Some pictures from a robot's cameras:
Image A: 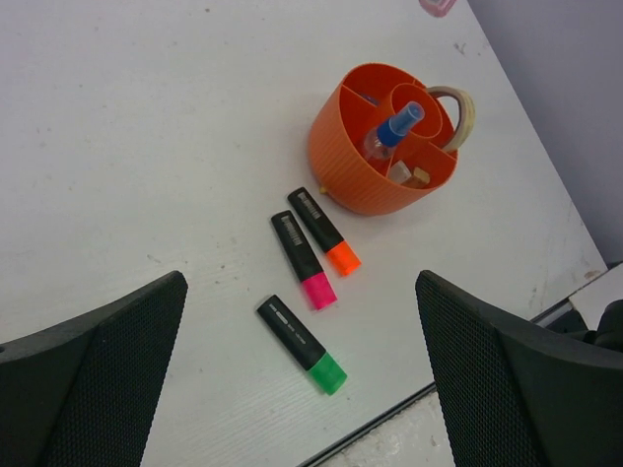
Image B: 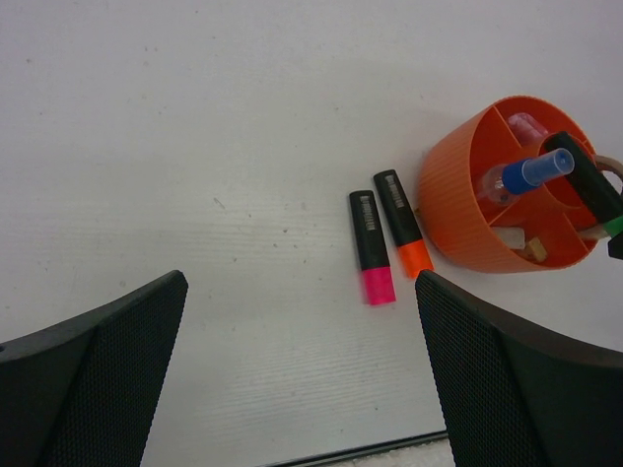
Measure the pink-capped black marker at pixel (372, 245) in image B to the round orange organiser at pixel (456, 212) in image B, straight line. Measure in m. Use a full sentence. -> From the pink-capped black marker at pixel (372, 245) in image B to the round orange organiser at pixel (456, 212) in image B it is 0.078 meters.
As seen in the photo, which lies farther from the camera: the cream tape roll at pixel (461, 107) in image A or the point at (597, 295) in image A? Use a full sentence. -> Between the cream tape roll at pixel (461, 107) in image A and the point at (597, 295) in image A, the more distant from the lens is the point at (597, 295) in image A.
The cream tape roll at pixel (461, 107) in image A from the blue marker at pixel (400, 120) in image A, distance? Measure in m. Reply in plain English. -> Straight-line distance, the cream tape roll at pixel (461, 107) in image A to the blue marker at pixel (400, 120) in image A: 0.113 meters.
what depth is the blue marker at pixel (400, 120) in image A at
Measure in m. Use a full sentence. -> The range from the camera to the blue marker at pixel (400, 120) in image A is 0.314 meters.
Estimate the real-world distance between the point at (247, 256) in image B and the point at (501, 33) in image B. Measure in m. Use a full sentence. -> The real-world distance between the point at (247, 256) in image B and the point at (501, 33) in image B is approximately 0.416 meters.
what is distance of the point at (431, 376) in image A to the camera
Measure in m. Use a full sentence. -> The point at (431, 376) in image A is at a depth of 0.415 meters.
